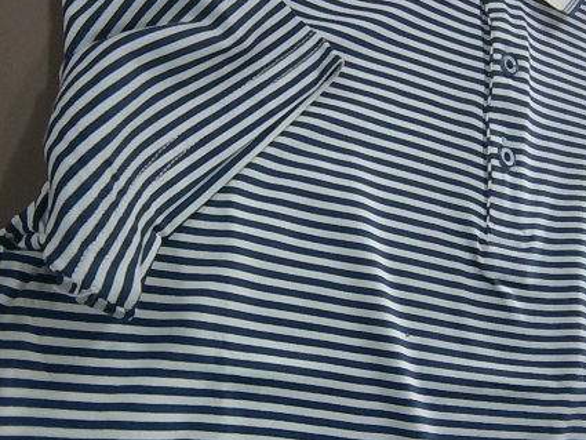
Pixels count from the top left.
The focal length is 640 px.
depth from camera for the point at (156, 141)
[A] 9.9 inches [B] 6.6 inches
[A]
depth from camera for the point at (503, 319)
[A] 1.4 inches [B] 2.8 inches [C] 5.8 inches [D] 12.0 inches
[D]
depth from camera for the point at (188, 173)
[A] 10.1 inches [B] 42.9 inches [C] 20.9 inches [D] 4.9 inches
[A]
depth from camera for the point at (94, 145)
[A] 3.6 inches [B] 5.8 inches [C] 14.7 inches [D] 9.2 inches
[D]
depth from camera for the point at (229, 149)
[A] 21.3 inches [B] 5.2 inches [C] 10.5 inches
[C]
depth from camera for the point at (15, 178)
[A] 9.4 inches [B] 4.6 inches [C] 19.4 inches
[A]
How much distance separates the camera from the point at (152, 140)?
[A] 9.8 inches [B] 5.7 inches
[A]
